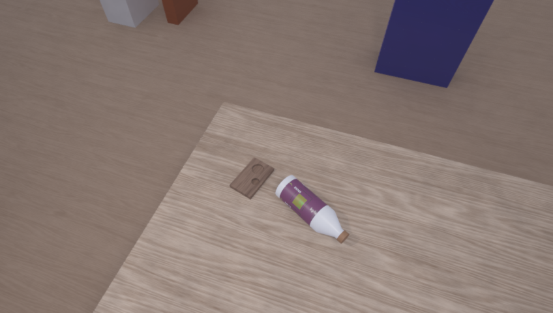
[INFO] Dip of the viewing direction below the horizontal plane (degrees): 53
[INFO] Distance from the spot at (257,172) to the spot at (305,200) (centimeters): 18.2
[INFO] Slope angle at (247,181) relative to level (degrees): 1
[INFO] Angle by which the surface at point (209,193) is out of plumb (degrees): 90
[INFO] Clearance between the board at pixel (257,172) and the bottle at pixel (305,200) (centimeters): 5.5
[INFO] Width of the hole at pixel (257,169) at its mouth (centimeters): 3.4
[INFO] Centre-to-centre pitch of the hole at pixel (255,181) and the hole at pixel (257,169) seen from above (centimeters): 4.0
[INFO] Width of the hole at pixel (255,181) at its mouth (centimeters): 2.2
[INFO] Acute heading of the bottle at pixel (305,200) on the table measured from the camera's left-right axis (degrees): 46
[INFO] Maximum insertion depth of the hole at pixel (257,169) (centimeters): 0.7
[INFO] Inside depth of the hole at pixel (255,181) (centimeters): 0.9
